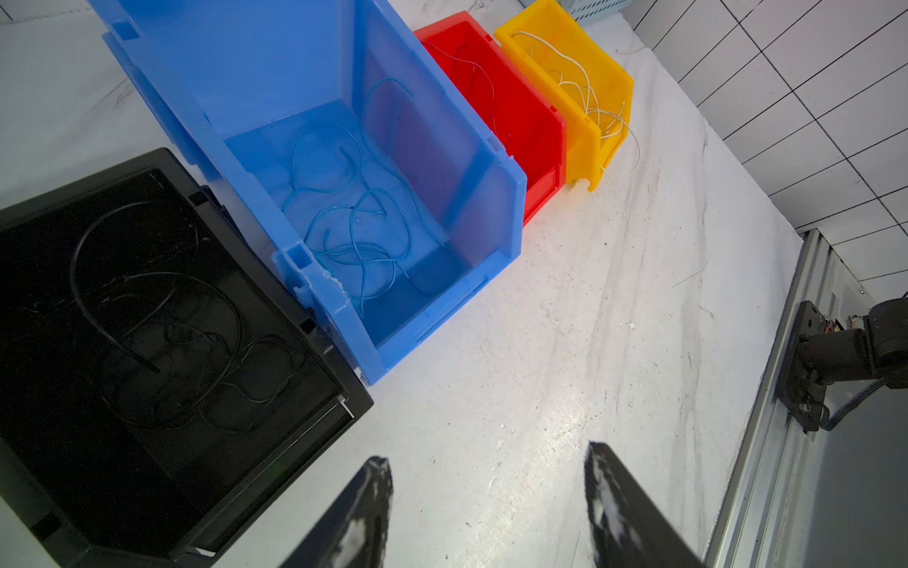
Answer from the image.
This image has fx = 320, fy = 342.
(1) How deep is the blue bin at (505, 196) relative to the fingertips, in the gripper's pointing direction in centimetres? A rough figure will do. Reply in plain English.
Solution: 17 cm in the pointing direction.
(2) How deep is the black bin at (98, 467) relative to the fingertips, in the gripper's pointing direction in centimetres? A rough figure will do. Reply in plain English.
Solution: 4 cm in the pointing direction.
(3) Estimate how far the black bin at (98, 467) sits to the left or right of the gripper tips. In centimetres, please. A rough figure will do. Reply in plain English.
Solution: Roughly 18 cm left.
